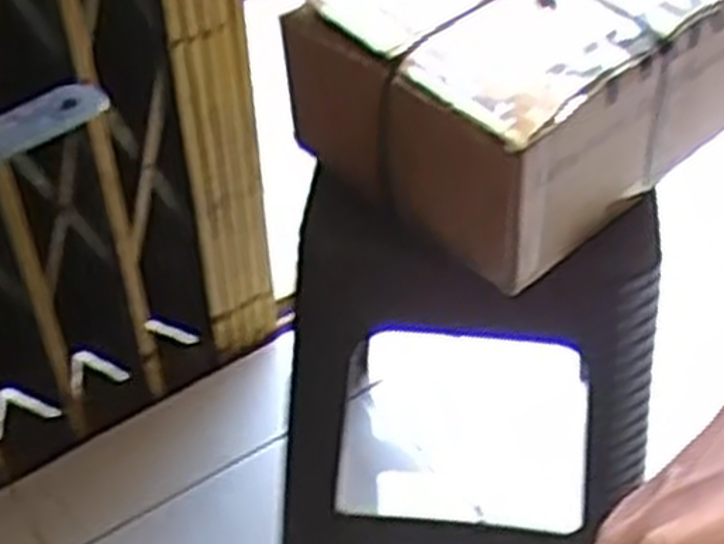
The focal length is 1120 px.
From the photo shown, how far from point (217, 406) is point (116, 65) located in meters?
0.459

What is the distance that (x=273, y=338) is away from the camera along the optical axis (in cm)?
140.6

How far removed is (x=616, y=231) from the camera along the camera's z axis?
0.835 m

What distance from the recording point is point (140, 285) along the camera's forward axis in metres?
1.302

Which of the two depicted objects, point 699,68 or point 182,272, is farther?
point 182,272

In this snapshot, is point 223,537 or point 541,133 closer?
point 541,133

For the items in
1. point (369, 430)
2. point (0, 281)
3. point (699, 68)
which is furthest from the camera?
point (369, 430)

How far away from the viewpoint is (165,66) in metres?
1.106

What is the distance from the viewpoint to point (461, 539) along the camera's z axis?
3.423 feet

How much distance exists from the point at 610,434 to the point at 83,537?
0.601 metres

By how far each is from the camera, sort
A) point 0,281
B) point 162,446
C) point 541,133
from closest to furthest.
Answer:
point 541,133
point 0,281
point 162,446

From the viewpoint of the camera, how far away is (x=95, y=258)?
1.209 metres

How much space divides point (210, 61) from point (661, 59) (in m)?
0.509

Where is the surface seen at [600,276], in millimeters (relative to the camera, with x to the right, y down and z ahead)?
(175, 4, 821)

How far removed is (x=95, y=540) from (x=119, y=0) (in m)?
0.570

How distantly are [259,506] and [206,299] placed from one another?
0.279m

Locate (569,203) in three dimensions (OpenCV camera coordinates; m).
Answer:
(0.141, -0.046, 0.764)

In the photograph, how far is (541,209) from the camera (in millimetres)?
751

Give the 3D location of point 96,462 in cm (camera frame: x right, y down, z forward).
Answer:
(-30.0, 21.5, 125.5)

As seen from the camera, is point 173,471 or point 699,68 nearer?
point 699,68

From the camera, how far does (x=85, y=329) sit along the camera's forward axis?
4.283 ft

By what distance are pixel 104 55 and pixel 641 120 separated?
0.513 m

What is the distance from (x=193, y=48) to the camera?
1.095 m
